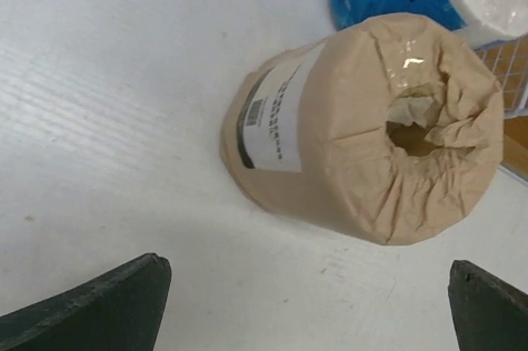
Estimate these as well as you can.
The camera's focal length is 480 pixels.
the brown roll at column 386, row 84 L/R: right
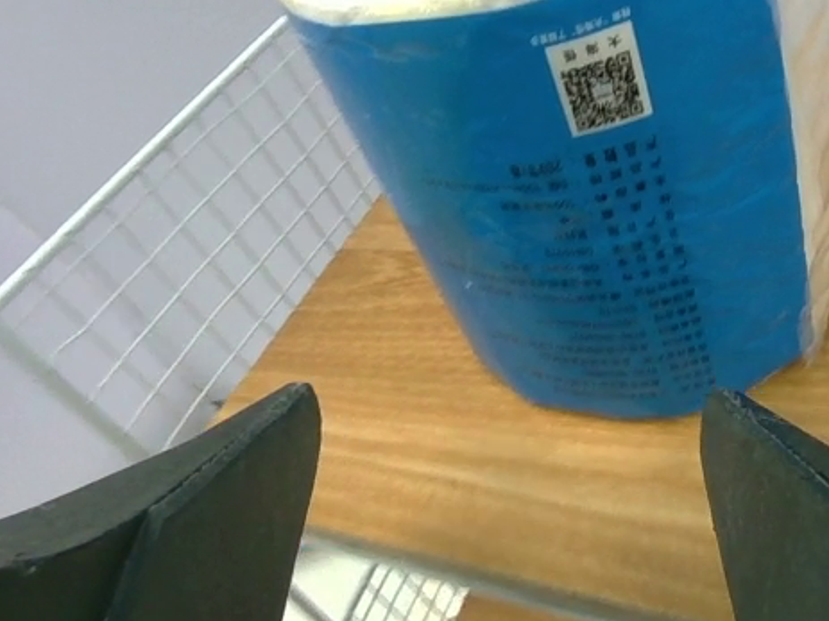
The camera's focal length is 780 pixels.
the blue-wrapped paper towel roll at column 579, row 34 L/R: right
